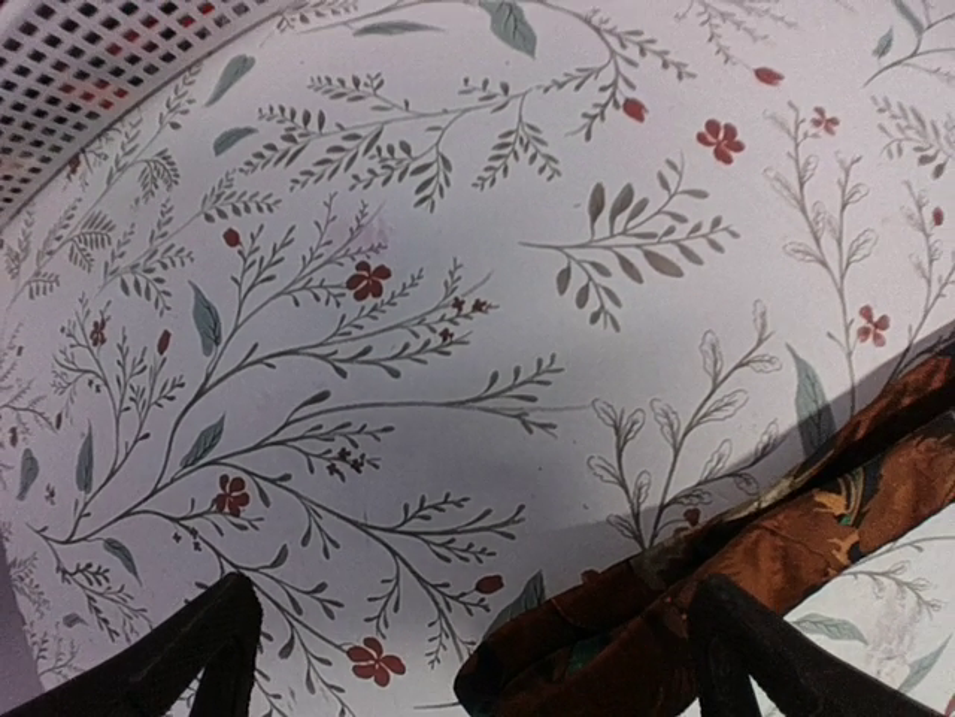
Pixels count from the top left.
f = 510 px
Give the lateral move that would center the gripper on the white perforated bin located at [81, 60].
1: 16.7 centimeters left
2: 16.7 centimeters right
Answer:
1: 16.7 centimeters left
Along the approach vector, what's the offset from the TCP to the white perforated bin located at [81, 60]?
1: 12.3 centimeters
2: 25.2 centimeters
3: 51.9 centimeters
Answer:
1: 12.3 centimeters
